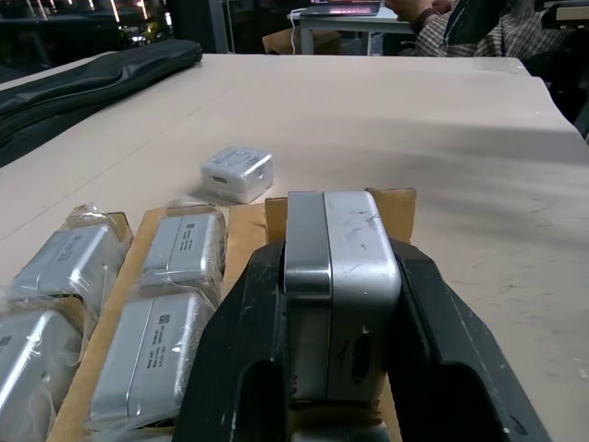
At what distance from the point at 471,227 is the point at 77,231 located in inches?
8.12

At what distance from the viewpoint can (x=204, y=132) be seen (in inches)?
14.22

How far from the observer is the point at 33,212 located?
0.822 feet

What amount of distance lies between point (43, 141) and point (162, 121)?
0.115 m

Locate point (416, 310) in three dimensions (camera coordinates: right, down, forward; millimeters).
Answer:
(20, 15, 60)

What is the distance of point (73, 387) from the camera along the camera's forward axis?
106 millimetres

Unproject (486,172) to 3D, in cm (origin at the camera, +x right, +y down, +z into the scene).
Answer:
(14.3, -3.6, 26.9)

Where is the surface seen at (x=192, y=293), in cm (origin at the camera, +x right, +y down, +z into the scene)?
(-3.3, 2.4, 11.9)

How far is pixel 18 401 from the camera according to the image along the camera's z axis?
9.7 cm

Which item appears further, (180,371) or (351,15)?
(351,15)

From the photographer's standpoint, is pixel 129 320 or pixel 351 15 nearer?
pixel 129 320

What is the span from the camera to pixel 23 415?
0.315 feet

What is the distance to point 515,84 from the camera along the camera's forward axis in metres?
0.451

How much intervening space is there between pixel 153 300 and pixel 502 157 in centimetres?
28.2

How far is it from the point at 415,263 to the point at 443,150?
0.260 m

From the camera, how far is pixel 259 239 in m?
0.158

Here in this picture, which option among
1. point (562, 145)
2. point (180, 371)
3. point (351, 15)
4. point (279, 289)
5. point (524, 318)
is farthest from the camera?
point (351, 15)

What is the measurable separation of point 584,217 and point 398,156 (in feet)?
0.426

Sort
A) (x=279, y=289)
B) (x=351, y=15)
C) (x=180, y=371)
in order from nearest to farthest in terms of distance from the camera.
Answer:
(x=279, y=289), (x=180, y=371), (x=351, y=15)

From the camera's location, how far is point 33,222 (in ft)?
0.788

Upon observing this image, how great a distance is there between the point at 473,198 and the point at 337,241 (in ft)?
0.661

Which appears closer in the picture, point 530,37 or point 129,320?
point 129,320

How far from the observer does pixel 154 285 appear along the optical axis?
12.4 centimetres
